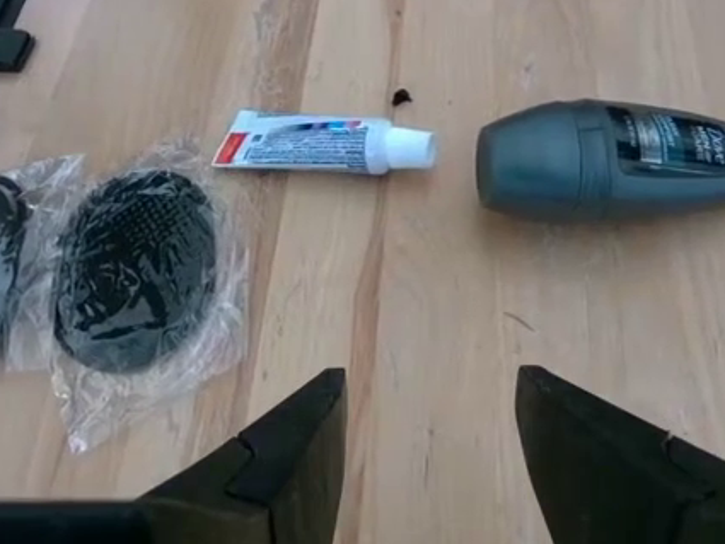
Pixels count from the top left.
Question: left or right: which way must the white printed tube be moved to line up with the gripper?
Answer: right

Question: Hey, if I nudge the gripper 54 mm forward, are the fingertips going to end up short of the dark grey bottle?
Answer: Yes.

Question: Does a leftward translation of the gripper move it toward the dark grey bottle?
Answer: No.

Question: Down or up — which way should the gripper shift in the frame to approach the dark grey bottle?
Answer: up

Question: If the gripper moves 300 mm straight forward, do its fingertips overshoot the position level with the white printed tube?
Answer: Yes.

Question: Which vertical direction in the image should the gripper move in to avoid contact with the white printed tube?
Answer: down

